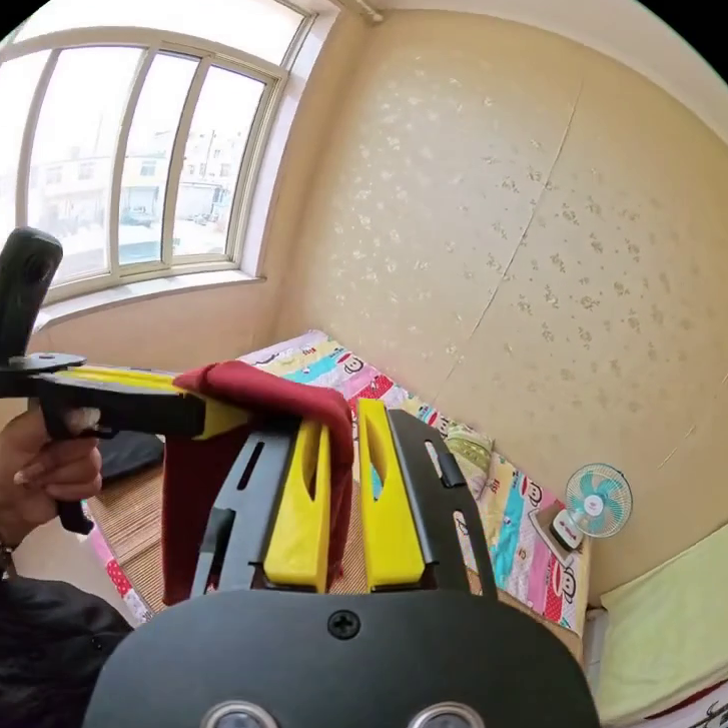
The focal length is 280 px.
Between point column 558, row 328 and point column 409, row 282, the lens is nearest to point column 558, row 328.
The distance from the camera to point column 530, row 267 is 1.25 m.
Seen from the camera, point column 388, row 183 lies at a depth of 1.54 m.
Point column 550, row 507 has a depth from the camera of 1.28 m.
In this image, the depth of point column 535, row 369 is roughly 1.35 m.
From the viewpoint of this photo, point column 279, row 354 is 1.77 m away.
